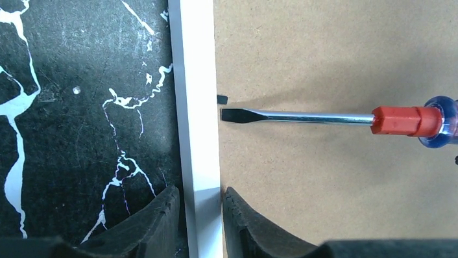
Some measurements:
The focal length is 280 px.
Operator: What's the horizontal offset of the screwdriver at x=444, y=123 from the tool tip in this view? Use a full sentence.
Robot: The left-right offset of the screwdriver at x=444, y=123 with respect to the end effector is 0.109 metres right.
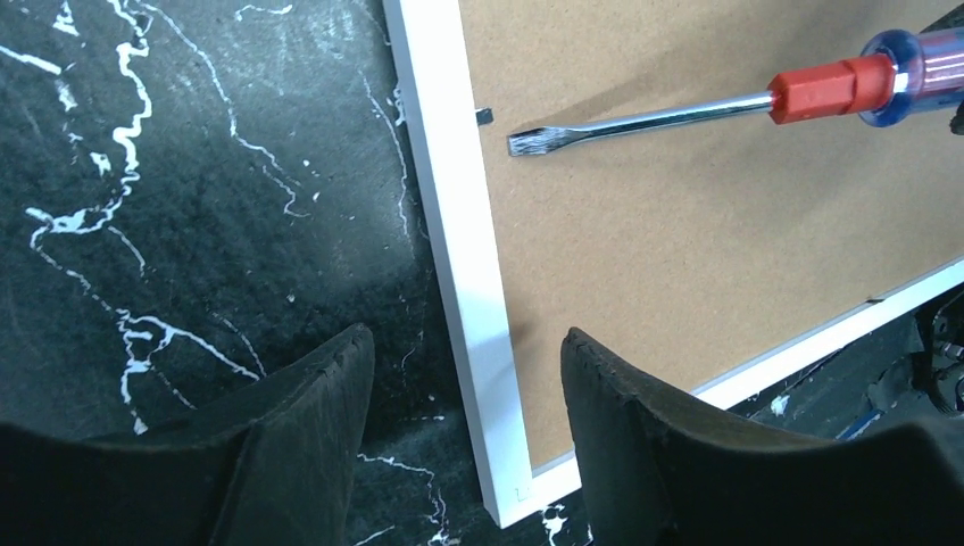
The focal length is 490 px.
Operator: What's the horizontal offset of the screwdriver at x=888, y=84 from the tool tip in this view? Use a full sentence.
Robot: The left-right offset of the screwdriver at x=888, y=84 with respect to the end effector is 0.106 metres right.
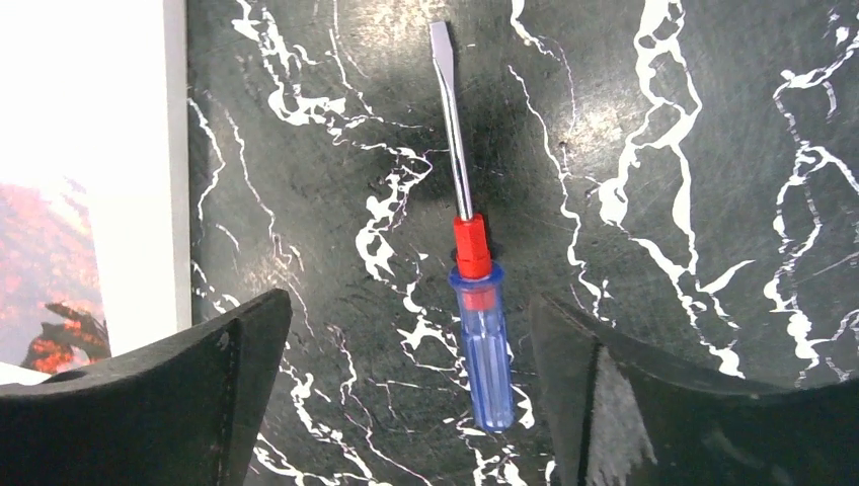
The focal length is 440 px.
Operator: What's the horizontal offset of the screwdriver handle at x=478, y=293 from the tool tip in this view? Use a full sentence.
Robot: The left-right offset of the screwdriver handle at x=478, y=293 with respect to the end effector is 0.028 metres right.
